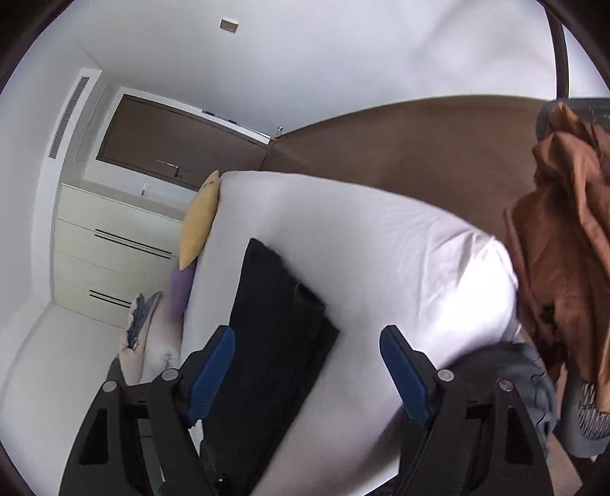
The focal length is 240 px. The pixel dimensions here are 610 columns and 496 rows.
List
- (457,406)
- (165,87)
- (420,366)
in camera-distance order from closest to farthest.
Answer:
(457,406)
(420,366)
(165,87)

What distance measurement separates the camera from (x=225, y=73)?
4.846ft

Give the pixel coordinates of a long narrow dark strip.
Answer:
(274, 316)

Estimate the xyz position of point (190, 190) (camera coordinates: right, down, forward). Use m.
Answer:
(-1.451, -0.983, 2.676)

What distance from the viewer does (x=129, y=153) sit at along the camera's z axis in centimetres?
215.0

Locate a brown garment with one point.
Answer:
[565,244]

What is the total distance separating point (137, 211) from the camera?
2.242m

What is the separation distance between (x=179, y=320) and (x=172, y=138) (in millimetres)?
2433

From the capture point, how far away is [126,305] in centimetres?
240.0

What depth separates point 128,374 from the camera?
1.074 m

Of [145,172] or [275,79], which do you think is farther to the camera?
[145,172]

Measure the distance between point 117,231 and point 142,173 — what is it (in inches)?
32.14

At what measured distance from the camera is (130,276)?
237.4 centimetres

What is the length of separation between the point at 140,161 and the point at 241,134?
4.589 feet

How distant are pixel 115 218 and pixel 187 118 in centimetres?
155.1

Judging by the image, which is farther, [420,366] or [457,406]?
[420,366]

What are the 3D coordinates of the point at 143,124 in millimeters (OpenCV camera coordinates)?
(-2056, -1829, 2100)

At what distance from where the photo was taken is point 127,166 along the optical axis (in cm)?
221.7

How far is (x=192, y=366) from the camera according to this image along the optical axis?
0.078m
